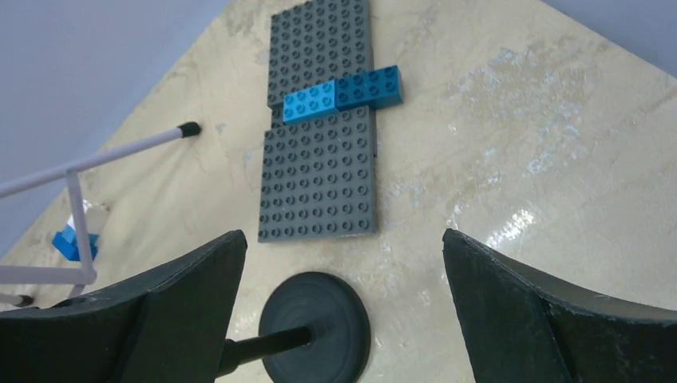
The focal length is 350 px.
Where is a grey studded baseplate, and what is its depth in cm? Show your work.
Pixel: (318, 179)
Endpoints: (316, 118), (317, 237)
Apparent size = √((317 - 316)² + (237 - 118)²) = 119 px
True size ≈ 12.5 cm
Depth = focal length × true size / apparent size = 350 × 12.5 / 119 = 36.8 cm
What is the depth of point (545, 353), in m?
0.075
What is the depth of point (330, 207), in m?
0.331
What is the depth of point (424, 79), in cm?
34.6
